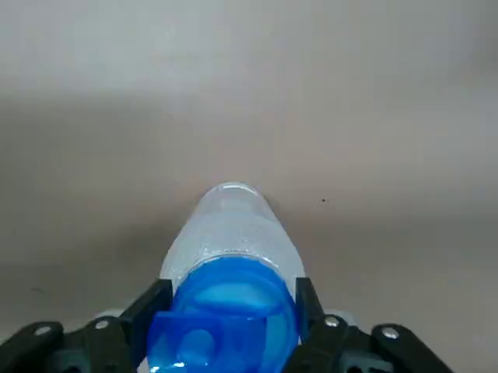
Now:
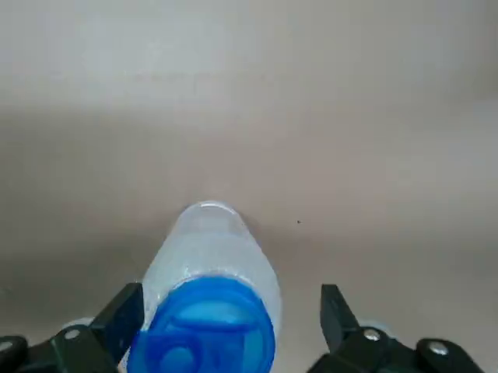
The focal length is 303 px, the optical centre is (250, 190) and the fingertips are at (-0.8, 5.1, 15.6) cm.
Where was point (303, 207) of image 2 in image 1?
[325, 186]
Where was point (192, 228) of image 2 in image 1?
[212, 208]
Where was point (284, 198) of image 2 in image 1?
[306, 178]
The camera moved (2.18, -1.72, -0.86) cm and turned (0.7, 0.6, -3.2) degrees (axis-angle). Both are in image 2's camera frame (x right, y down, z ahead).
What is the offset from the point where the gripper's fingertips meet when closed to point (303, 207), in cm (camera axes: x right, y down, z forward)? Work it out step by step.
Match in image 1: (325, 186)
Lens distortion: small
Corrected for the turn = (325, 186) rotated by (-0.7, -0.6, 3.2) degrees = (322, 194)
Parallax in x = 322 − 303 = 19 px
Pixels from centre = 322 − 250 = 72 px
Depth = (focal length × move right − pixels from centre × move ahead) ÷ parallax = (303 × 2.18 − 72 × (-0.86)) ÷ 19 = (660.54 − (-61.92)) ÷ 19 = 722.46 ÷ 19 = 38.0 cm
Right of the camera = (x − centre x) × depth ÷ focal length = (303 − 250) × 38.0 ÷ 303 = 6.6 cm
Down from the camera = (y − centre y) × depth ÷ focal length = (207 − 190) × 38.0 ÷ 303 = 2.1 cm
Offset = (right, down, depth) − fingertips = (6.6, 2.1, 38.0) − (-0.8, 5.1, 15.6) = (7.4, -3.0, 22.4) cm
Would the fingertips close on that exact spot? no
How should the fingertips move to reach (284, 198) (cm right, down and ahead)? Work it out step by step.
Match in image 1: (306, 178)
Lens distortion: small
Corrected for the turn = (306, 178) rotated by (-0.7, -0.6, 3.2) degrees = (303, 185)
Parallax in x = 303 − 284 = 19 px
Pixels from centre = 303 − 250 = 53 px
Depth = (focal length × move right − pixels from centre × move ahead) ÷ parallax = (303 × 2.18 − 53 × (-0.86)) ÷ 19 = (660.54 − (-45.58)) ÷ 19 = 706.12 ÷ 19 = 37.2 cm
Right of the camera = (x − centre x) × depth ÷ focal length = (284 − 250) × 37.2 ÷ 303 = 4.2 cm
Down from the camera = (y − centre y) × depth ÷ focal length = (198 − 190) × 37.2 ÷ 303 = 1.0 cm
Offset = (right, down, depth) − fingertips = (4.2, 1.0, 37.2) − (-0.8, 5.1, 15.6) = (5.0, -4.1, 21.6) cm
Would the fingertips close on that exact spot? no
